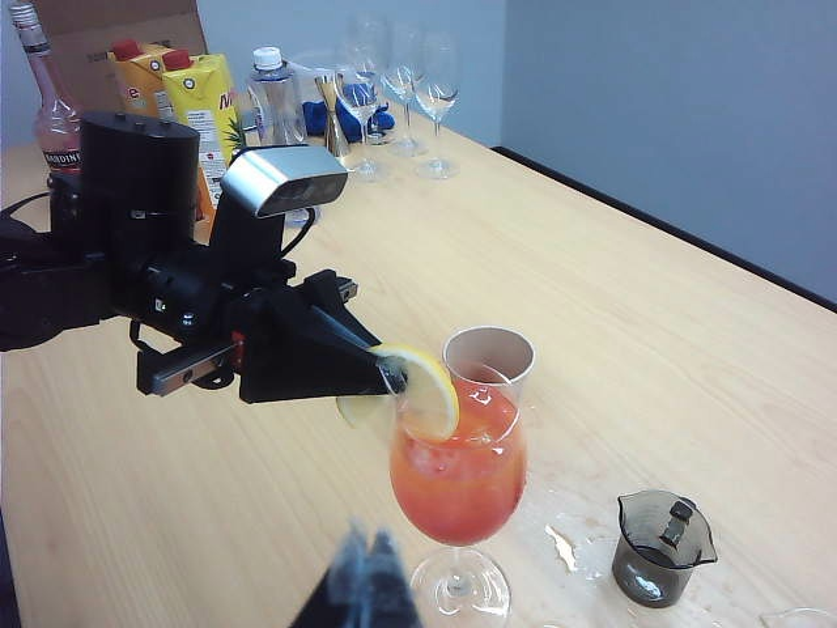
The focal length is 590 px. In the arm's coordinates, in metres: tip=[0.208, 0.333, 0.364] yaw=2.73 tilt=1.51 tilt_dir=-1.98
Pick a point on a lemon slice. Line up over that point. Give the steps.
Lemon slice: at (428, 404)
Spot straight below the gripper: below the image
Gap right in the image ≈ 0.005 m
Gap up in the image ≈ 0.165 m
Image right, in the arm's axes = (cos(yaw), sin(yaw)) = (cos(2.73), sin(2.73)) = (-0.916, 0.400)
Image up, in the arm's axes = (-sin(yaw), cos(yaw)) = (-0.400, -0.916)
Move = gap right * image right + gap up * image up = 0.005 * (-0.916, 0.400) + 0.165 * (-0.400, -0.916) = (-0.071, -0.149) m
Goal = tip + move = (0.208, 0.333) + (-0.071, -0.149) = (0.137, 0.184) m
Distance to move = sqrt((-0.071)^2 + (-0.149)^2) = 0.165 m
Lined up already (within 0.02 m)? 0.165 >= 0.02, so no
